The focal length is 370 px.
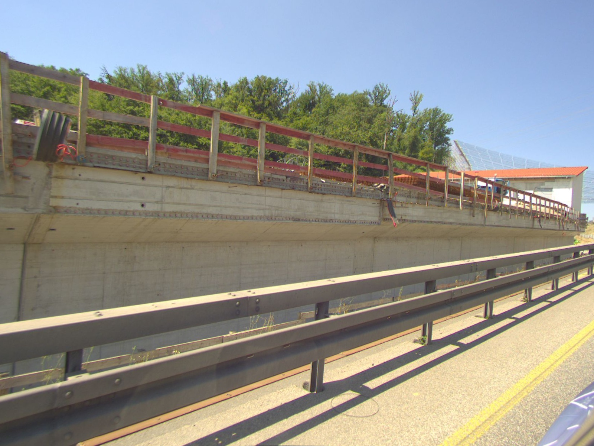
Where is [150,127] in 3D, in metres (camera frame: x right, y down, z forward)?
(-2.87, -1.80, 7.14)

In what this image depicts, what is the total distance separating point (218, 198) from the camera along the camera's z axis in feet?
27.4

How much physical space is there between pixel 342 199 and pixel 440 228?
7.77 m

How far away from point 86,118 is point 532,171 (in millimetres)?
50272

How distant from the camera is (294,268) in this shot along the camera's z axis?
11.4m

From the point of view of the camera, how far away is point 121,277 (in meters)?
7.88

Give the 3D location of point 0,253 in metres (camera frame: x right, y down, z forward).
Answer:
(-5.30, 0.52, 6.45)

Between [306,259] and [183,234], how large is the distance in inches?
177

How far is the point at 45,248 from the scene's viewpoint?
689cm

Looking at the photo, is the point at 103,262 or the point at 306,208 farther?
the point at 306,208

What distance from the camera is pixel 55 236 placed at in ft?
22.5

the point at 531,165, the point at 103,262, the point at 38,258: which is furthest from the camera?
the point at 531,165

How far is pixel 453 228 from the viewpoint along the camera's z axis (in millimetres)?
17966

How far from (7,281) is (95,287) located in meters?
1.48

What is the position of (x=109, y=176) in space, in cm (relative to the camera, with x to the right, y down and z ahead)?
(-347, -83, 671)

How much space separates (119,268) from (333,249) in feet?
23.0

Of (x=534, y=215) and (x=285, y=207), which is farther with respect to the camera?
(x=534, y=215)

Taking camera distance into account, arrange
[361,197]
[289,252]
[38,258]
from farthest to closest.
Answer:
[361,197], [289,252], [38,258]

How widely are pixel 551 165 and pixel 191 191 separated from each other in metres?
57.2

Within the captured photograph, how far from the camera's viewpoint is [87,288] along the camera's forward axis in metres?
7.40

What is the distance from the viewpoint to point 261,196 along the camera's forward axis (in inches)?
363

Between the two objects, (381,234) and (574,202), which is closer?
(381,234)

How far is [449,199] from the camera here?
1615cm
